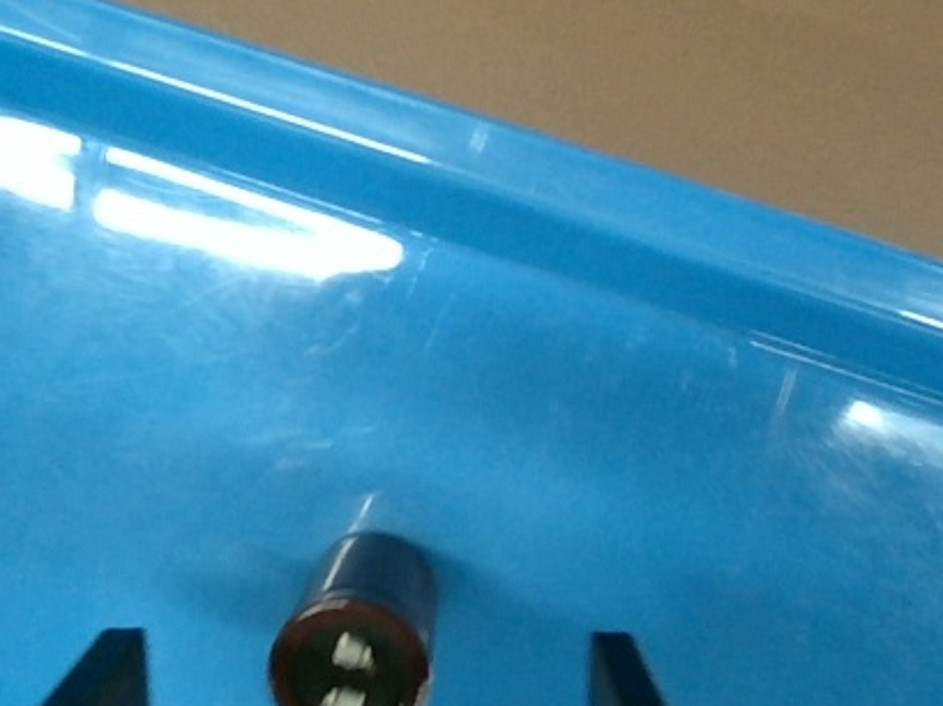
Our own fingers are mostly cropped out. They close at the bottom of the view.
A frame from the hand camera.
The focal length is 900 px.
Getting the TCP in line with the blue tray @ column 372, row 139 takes 0.1 centimeters to the right and 10.3 centimeters up.
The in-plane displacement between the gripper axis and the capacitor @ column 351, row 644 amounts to 0.2 centimeters to the left and 1.0 centimeters up.
